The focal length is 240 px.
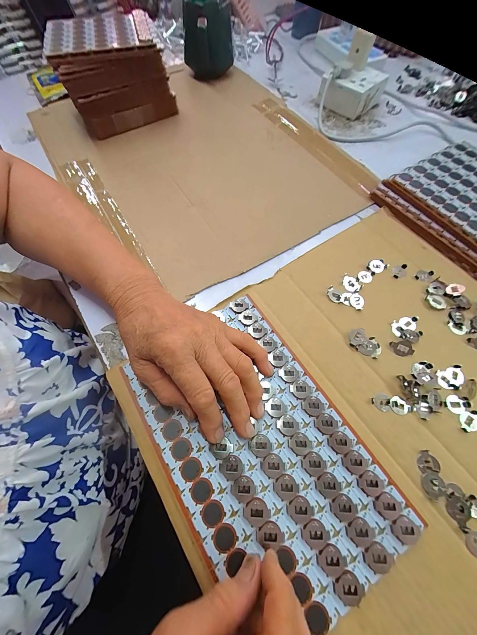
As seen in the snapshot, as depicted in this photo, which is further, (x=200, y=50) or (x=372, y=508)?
(x=200, y=50)

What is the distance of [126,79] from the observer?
35.2cm

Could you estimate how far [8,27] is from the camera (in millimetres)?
476

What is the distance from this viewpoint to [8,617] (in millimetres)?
156

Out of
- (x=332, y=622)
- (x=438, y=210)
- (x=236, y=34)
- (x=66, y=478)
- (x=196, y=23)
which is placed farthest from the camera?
(x=236, y=34)

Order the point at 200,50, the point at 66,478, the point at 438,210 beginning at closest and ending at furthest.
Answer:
the point at 66,478 < the point at 438,210 < the point at 200,50

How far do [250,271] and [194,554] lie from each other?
267 mm

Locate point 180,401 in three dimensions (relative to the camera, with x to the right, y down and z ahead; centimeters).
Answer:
(-5.0, 7.2, 20.3)

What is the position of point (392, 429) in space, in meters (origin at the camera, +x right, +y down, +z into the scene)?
(0.140, 0.102, 0.216)

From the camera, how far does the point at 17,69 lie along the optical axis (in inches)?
20.00

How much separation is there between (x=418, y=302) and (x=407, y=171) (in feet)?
0.676

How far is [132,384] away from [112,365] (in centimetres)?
3.4

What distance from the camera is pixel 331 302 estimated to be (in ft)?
0.895

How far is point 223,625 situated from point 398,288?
1.070 ft

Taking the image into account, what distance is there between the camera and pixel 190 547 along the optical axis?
0.183 meters

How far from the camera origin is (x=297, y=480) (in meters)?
0.199

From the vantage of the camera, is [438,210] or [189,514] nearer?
[189,514]

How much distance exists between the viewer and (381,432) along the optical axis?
0.703 ft

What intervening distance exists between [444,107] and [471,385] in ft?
1.786

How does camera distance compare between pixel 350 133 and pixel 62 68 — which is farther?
pixel 350 133

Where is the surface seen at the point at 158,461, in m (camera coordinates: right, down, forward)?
(-0.069, 0.125, 0.206)

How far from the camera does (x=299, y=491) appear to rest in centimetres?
19.6

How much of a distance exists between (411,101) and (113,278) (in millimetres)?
679
